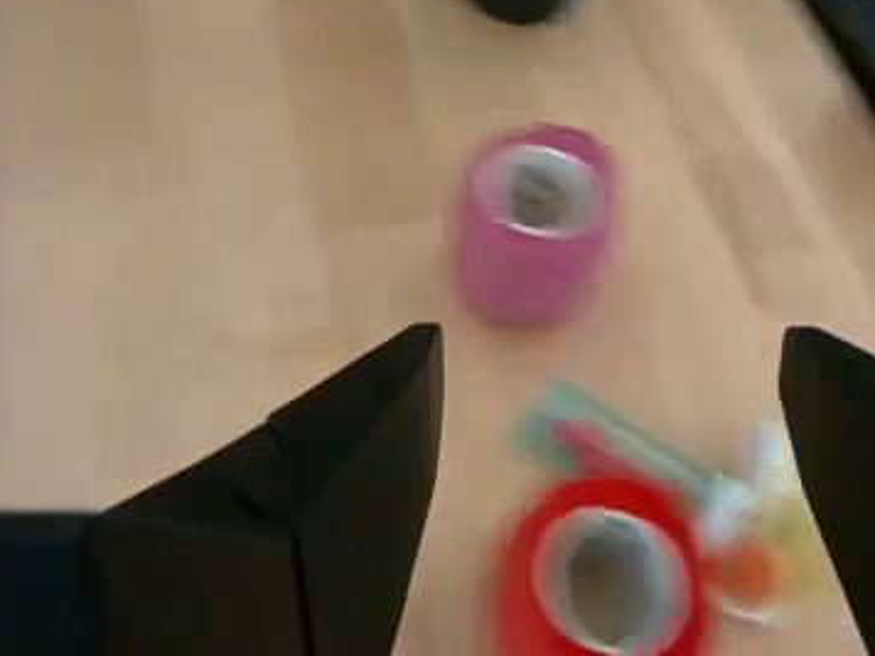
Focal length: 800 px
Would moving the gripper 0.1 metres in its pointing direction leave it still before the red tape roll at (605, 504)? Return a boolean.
False
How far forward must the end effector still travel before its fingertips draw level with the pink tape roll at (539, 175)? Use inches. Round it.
5
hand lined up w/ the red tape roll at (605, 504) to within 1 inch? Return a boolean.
False
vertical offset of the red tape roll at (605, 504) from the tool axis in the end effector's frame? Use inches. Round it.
3 down
